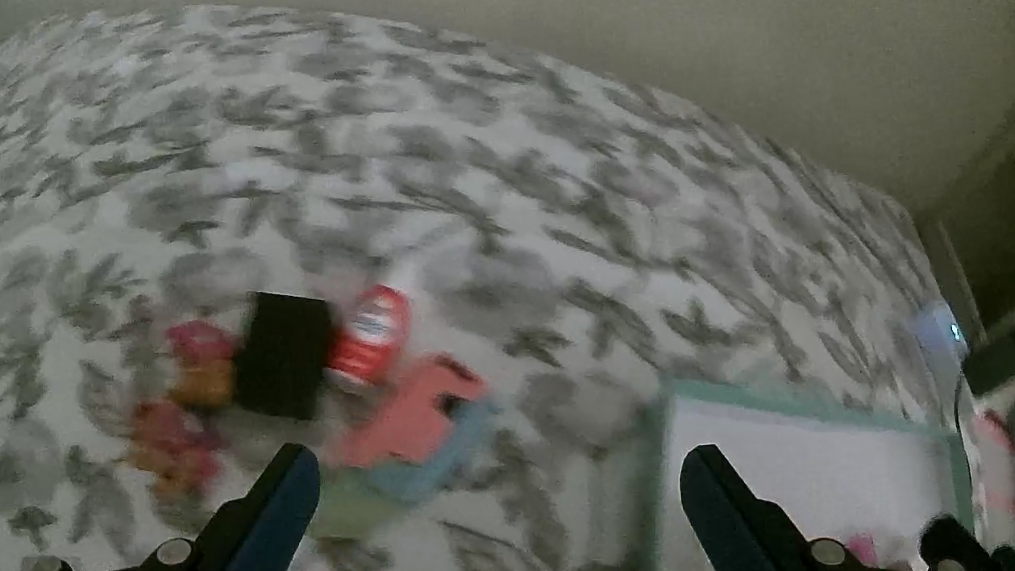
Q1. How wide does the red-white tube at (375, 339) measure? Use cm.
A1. I'd estimate 3.2 centimetres.

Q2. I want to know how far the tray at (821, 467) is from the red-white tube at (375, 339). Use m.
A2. Just about 0.270 metres.

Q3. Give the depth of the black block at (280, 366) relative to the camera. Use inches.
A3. It's about 7.9 inches away.

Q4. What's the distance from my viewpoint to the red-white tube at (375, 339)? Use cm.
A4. Roughly 22.5 centimetres.

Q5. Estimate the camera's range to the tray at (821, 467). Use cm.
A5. It's about 24.8 centimetres away.

